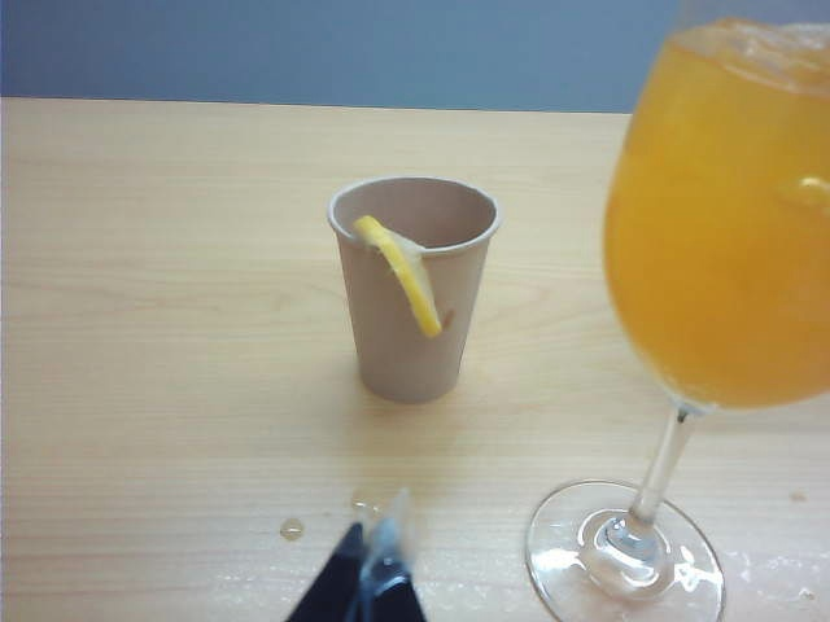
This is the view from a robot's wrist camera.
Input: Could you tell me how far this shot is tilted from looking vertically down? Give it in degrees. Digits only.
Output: 54
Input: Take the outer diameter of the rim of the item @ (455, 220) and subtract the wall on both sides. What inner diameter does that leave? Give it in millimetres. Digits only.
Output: 70
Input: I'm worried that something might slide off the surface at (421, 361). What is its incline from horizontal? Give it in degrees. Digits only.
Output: 81
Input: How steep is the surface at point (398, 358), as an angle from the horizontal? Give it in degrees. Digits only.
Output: 80
